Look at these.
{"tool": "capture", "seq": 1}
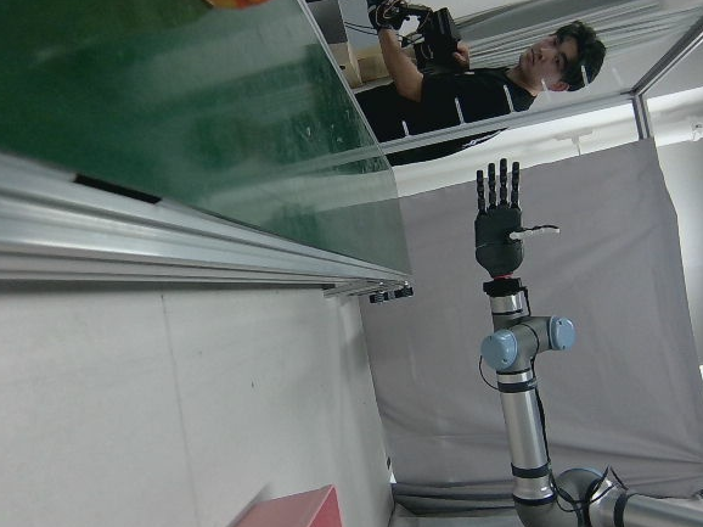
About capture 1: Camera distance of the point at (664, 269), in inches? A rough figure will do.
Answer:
62
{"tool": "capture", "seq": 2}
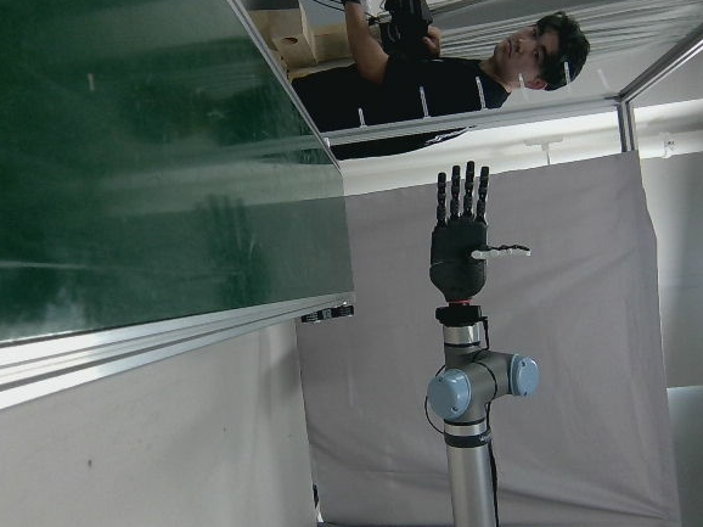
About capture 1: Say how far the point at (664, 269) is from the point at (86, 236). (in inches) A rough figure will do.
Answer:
68
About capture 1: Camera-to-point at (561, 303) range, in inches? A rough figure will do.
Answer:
64
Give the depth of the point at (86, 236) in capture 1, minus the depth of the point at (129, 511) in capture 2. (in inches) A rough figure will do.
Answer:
-17
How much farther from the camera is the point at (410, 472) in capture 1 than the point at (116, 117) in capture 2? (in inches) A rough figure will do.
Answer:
58
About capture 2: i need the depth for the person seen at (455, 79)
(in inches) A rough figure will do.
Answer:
61
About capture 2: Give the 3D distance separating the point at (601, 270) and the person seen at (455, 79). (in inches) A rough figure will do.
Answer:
25
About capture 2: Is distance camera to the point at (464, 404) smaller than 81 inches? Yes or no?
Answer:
Yes.
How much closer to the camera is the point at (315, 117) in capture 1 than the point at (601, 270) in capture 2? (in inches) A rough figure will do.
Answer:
34
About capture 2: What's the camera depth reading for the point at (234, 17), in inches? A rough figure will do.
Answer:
19
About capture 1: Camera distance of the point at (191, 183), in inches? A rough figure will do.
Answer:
10
